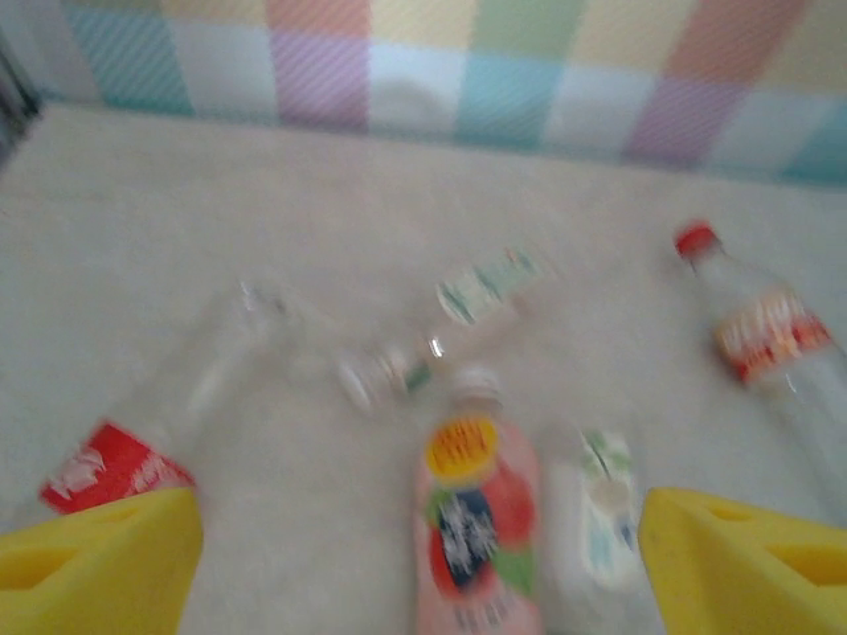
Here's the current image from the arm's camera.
Q: For pointing straight at the pink bottle seen at [470, 529], is the needed shift up or down in the camera frame? Reply in plain English.
A: Down in the wrist-cam view.
Q: How far should the hand move laterally to line up with the pink bottle seen at [470, 529] (cm)? Reply in plain English.
A: 2.6 cm to the right.
Q: The red-labelled bottle seen at [106, 470], left or right of the fingertips, and how much (cm)? Reply in plain English.
A: 15.3 cm to the left, roughly.
Q: What distance along the pointing axis separates the jaws from the red-labelled bottle seen at [106, 470] (cm)? Reply in plain English.
A: Roughly 12.8 cm.
Q: how much further forward from fingertips to the pink bottle seen at [470, 529]
Give it in cm. Reply in plain English.
A: I'd say 11.7 cm.
